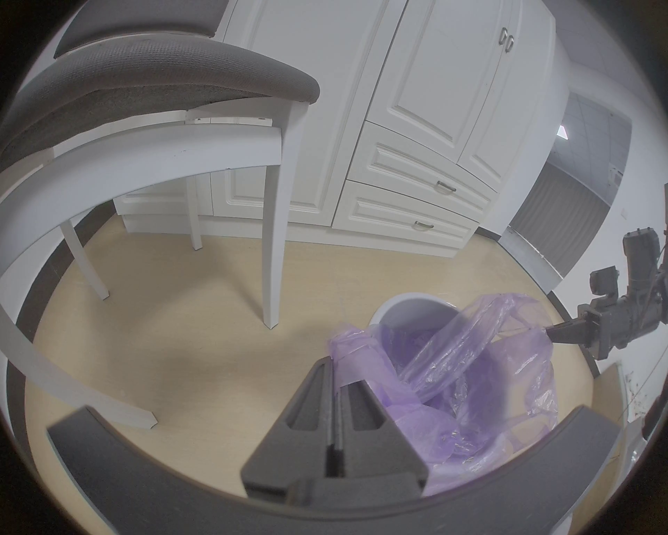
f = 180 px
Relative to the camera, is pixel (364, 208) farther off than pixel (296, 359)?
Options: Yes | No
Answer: Yes
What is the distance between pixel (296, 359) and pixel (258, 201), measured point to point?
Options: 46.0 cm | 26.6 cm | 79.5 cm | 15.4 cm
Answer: 46.0 cm
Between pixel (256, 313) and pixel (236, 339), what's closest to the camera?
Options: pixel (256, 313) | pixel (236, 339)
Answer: pixel (236, 339)
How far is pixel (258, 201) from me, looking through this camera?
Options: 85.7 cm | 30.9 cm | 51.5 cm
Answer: 51.5 cm
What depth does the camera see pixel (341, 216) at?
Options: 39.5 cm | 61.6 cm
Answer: 61.6 cm
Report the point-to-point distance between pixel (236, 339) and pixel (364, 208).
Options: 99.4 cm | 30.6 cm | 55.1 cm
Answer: 55.1 cm
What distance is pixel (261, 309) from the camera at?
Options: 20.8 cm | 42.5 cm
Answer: 42.5 cm
